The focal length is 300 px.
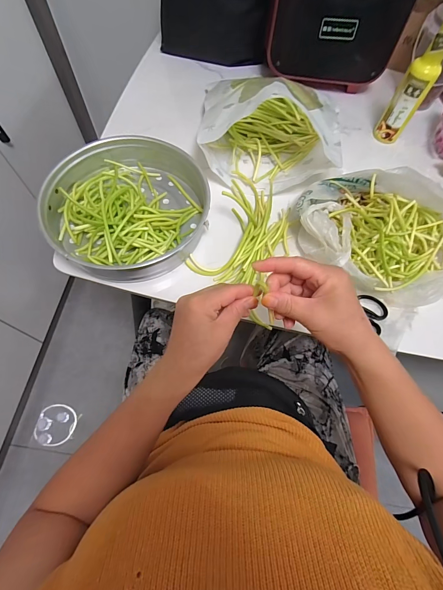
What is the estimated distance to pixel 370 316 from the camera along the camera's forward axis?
0.46 meters

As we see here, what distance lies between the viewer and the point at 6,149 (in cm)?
79.4

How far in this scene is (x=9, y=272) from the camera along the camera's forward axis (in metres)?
0.87

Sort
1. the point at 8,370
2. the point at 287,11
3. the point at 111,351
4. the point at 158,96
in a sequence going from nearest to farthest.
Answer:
the point at 287,11 → the point at 158,96 → the point at 8,370 → the point at 111,351

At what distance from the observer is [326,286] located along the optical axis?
28.5cm

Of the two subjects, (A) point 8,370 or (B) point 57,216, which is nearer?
(B) point 57,216

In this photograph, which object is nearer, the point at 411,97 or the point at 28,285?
the point at 411,97

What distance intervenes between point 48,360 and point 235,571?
3.869ft

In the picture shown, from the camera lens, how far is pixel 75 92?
104.9 cm

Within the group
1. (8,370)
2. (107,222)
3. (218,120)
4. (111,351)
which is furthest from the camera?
(111,351)

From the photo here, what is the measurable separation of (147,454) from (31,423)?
3.326 feet

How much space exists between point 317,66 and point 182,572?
0.84 metres

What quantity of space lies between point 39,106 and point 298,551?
1171mm

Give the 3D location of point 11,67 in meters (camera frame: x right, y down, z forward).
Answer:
(-0.548, -0.594, 0.778)

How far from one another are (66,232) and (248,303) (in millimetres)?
351

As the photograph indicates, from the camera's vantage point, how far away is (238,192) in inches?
21.81

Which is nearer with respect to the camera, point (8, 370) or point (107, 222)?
point (107, 222)

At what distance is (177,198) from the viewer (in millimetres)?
555

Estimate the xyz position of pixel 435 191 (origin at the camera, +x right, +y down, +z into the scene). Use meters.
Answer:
(0.319, -0.155, 0.445)

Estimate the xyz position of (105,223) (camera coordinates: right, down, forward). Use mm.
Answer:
(-179, -111, 461)

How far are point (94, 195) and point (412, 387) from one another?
0.53 metres

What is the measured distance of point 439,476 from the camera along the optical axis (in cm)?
28.9

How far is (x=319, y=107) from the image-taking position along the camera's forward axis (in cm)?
57.4
